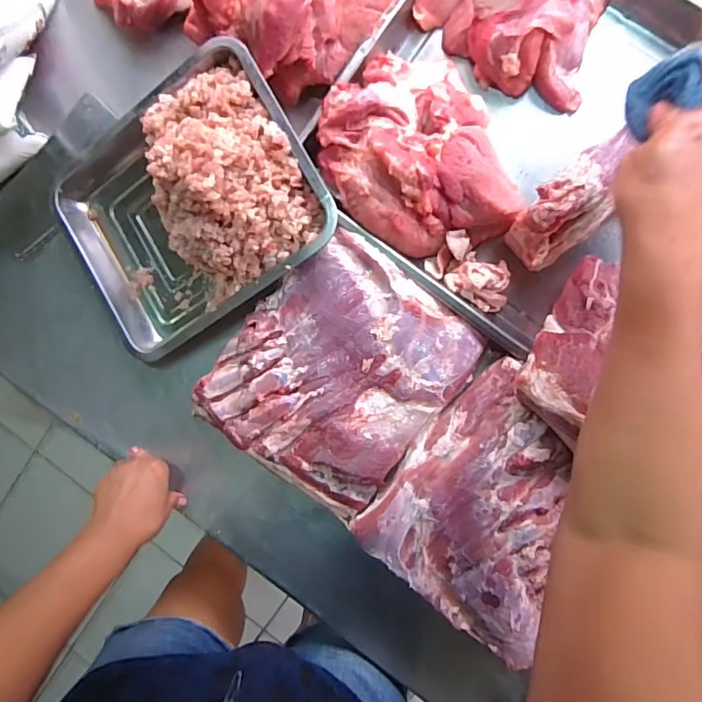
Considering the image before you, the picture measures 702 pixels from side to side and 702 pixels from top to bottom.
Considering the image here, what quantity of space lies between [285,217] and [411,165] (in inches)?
5.54

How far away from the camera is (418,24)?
57.1 centimetres

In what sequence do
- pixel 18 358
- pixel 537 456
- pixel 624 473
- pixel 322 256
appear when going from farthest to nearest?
pixel 18 358
pixel 322 256
pixel 537 456
pixel 624 473

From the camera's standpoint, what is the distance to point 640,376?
1.134 ft

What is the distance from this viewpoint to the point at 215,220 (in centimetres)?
51.8

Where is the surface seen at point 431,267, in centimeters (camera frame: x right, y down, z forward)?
(9.0, -9.4, 56.3)

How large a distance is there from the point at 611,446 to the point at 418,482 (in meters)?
0.225

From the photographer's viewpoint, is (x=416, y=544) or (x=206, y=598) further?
(x=206, y=598)

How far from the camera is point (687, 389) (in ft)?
1.095

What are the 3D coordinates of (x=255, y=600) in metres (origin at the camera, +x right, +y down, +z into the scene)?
(-0.254, 0.664, 1.301)

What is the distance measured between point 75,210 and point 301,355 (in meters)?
0.347

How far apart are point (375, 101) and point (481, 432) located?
1.223ft

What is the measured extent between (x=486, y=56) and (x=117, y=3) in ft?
1.409

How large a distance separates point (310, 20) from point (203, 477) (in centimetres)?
54.0

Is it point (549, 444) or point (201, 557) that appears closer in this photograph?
point (549, 444)

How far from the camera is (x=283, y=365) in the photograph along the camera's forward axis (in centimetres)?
56.4

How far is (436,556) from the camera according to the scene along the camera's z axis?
52.7 centimetres

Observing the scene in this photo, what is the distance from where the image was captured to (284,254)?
1.791 ft

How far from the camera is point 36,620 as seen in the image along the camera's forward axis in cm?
40.1

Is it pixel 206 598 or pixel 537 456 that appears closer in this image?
pixel 537 456

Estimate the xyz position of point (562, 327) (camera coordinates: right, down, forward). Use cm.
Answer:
(21.6, -2.4, 51.5)

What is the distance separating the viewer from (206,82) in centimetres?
53.9

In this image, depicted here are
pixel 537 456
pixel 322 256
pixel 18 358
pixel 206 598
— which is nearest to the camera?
pixel 537 456
